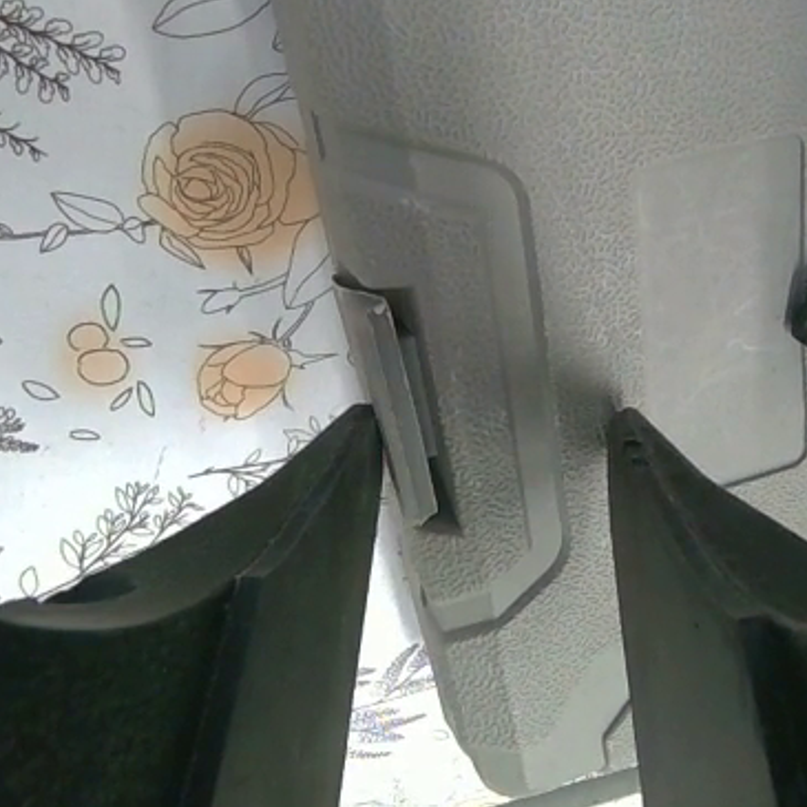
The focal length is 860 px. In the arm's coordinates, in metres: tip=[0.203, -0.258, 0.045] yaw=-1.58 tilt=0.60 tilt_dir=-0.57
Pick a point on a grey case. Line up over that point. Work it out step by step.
Grey case: pixel (637, 60)
Where the gripper would land: (491, 429)
Error right in the image ≈ 0.019 m
Error up in the image ≈ 0.062 m
Image right, in the arm's axes = (cos(yaw), sin(yaw)) = (cos(-1.58), sin(-1.58)) = (-0.009, -1.000)
Image up, in the arm's axes = (-sin(yaw), cos(yaw)) = (1.000, -0.009)
Move = error right × image right + error up × image up = 0.019 × (-0.009, -1.000) + 0.062 × (1.000, -0.009) = (0.062, -0.020) m
Goal = tip + move = (0.203, -0.258) + (0.062, -0.020) = (0.265, -0.278) m
Distance to move = √(0.062² + (-0.020)²) = 0.065 m
Lined up before the move (within 0.02 m)? 0.065 ≥ 0.02, so no
